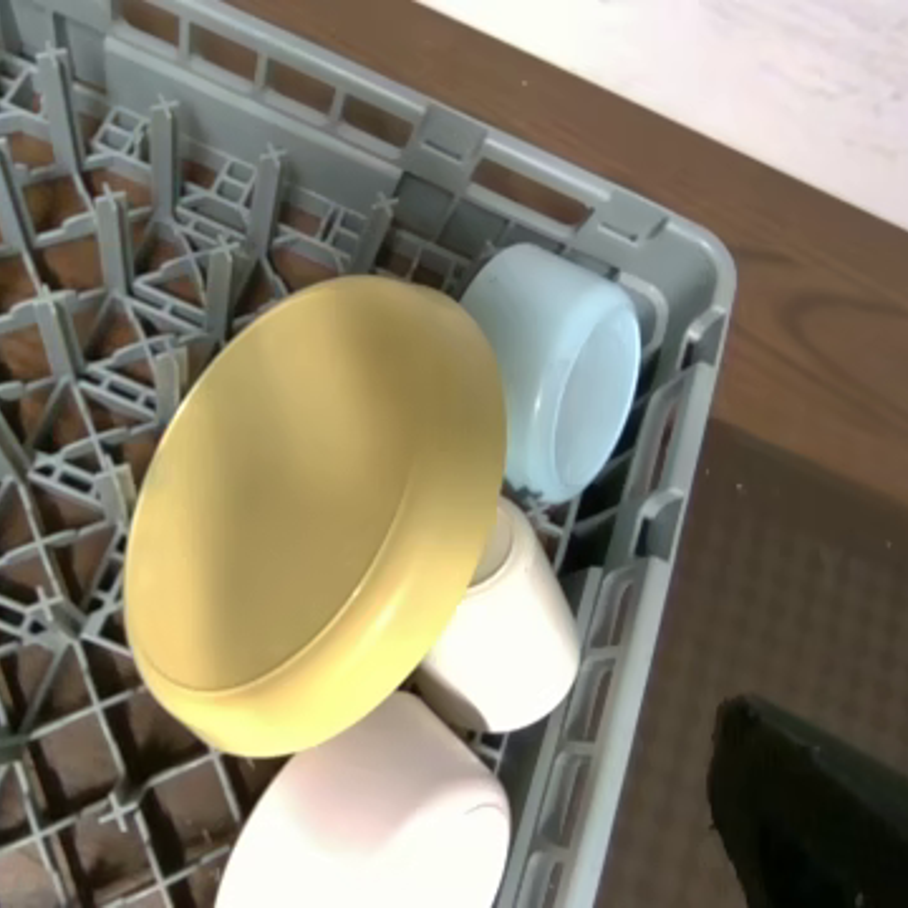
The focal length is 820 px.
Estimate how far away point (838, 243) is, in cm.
53.3
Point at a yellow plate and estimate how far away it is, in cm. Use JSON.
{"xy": [316, 513], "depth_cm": 26.2}
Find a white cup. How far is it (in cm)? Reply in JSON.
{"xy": [495, 677], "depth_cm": 31.8}
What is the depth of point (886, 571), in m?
0.460
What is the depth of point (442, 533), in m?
0.233
